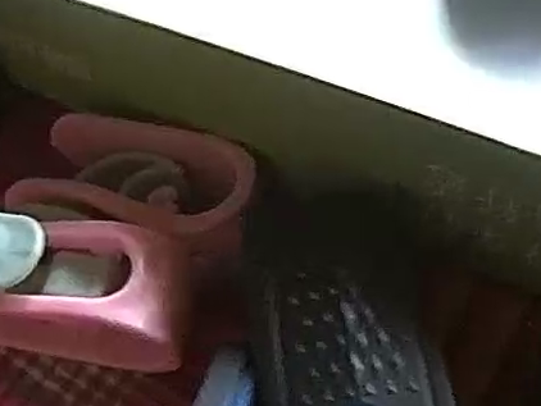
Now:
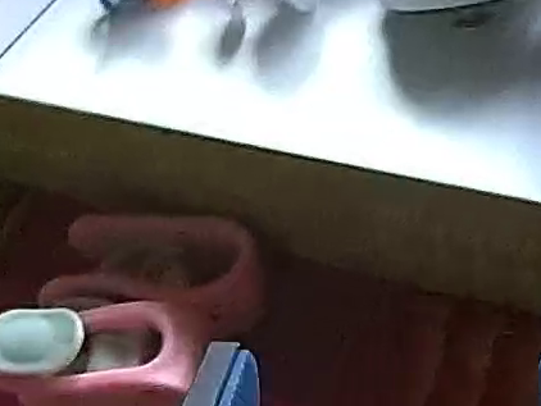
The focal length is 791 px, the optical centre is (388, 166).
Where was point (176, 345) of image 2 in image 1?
[144, 278]
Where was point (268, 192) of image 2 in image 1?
[282, 118]
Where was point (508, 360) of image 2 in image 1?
[521, 352]
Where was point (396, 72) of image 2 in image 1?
[452, 9]
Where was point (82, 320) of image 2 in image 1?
[44, 233]
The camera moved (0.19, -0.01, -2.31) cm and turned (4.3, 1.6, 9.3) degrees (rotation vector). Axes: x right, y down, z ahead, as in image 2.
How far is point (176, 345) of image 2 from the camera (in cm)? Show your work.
Match in image 1: (144, 278)
Lens distortion: too large to triangulate
Estimated depth ≈ 14.0 cm
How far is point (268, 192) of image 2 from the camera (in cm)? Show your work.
Match in image 1: (282, 118)
Lens distortion: small
Without the rotation = (282, 118) rotated by (-4.3, -1.6, -9.3) degrees = (258, 197)
Parallax in x = 258 - 268 = -10 px
Pixels from centre = 258 - 388 = -130 px
Depth = (focal length × move right - pixels from centre × move ahead) / parallax = (791 × 0.19 - (-130) × (-2.31)) / (-10) = (150.29 - 300.3) / (-10) = -150.01 / (-10) = 15.0 cm
